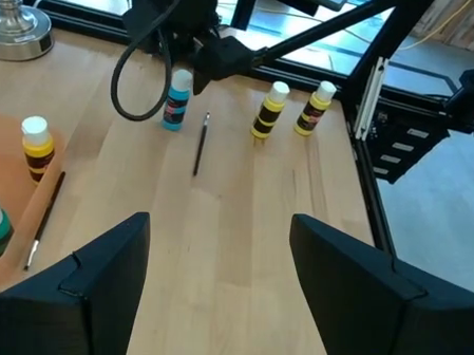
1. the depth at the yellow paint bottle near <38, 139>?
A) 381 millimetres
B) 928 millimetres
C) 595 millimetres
A) 381 millimetres
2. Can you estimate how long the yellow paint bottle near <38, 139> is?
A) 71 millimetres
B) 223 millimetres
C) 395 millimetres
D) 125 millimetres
A) 71 millimetres
